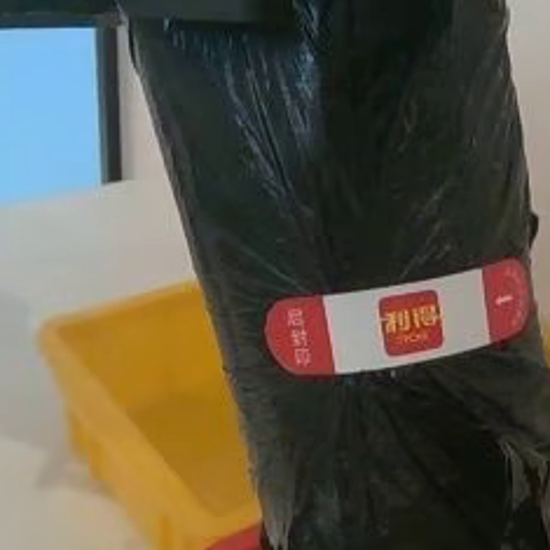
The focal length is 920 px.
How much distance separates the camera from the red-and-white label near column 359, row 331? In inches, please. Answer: Roughly 4.6 in
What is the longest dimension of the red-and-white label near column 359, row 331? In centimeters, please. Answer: Roughly 3.5 cm
